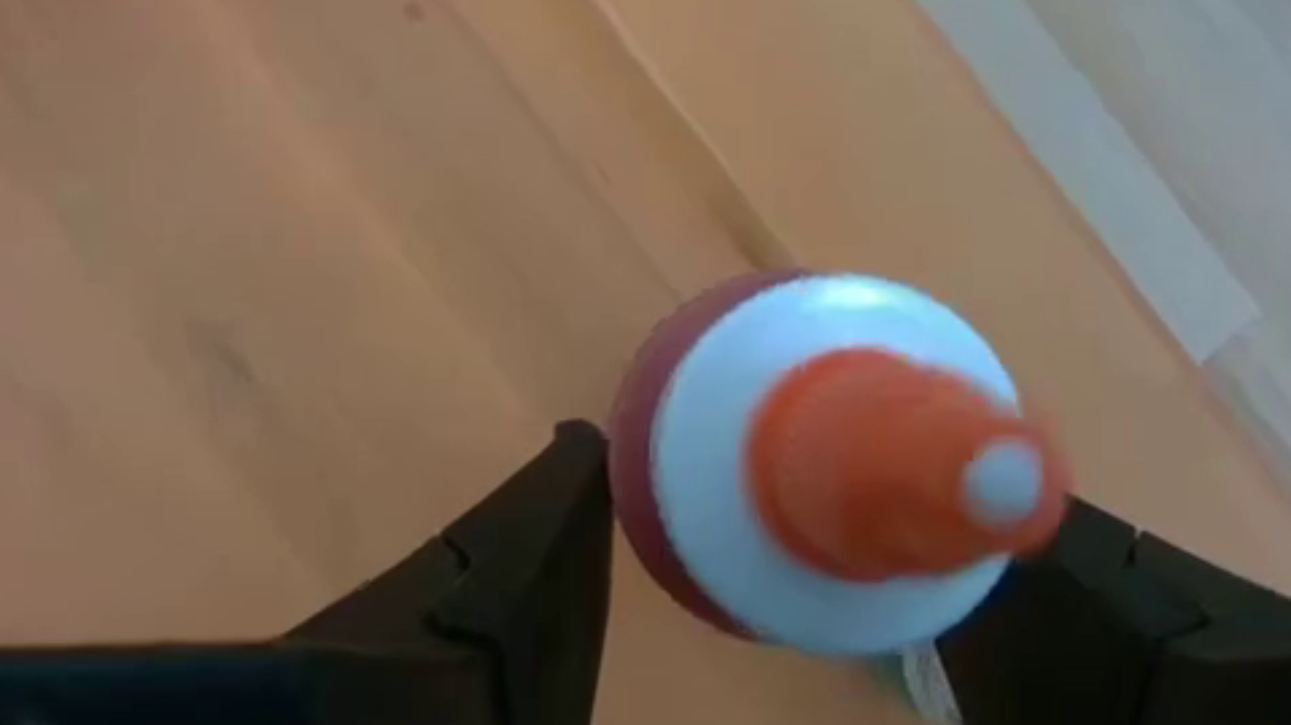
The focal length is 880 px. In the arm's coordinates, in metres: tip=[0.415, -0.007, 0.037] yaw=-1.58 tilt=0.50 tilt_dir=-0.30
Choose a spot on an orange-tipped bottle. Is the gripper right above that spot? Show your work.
Orange-tipped bottle: pixel (847, 462)
Spot straight below the gripper: (689, 439)
Gap right in the image ≈ -0.006 m (measured parallel to the ground, though from here the point appears right of the landing spot)
Gap up in the image ≈ 0.002 m
Image right, in the arm's axes = (cos(yaw), sin(yaw)) = (cos(-1.58), sin(-1.58)) = (-0.009, -1.000)
Image up, in the arm's axes = (-sin(yaw), cos(yaw)) = (1.000, -0.009)
Move = gap right × image right + gap up × image up = -0.006 × (-0.009, -1.000) + 0.002 × (1.000, -0.009) = (0.002, 0.006) m
Target = tip + move = (0.415, -0.007) + (0.002, 0.006) = (0.417, -0.001) m
Length of the move = √(0.002² + 0.006²) = 0.006 m
Lined up (within 0.02 m)? 0.006 < 0.02, so yes
